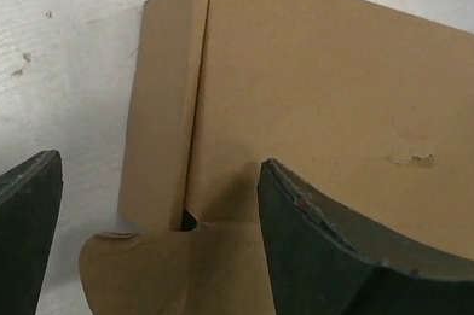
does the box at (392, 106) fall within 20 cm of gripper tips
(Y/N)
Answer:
Y
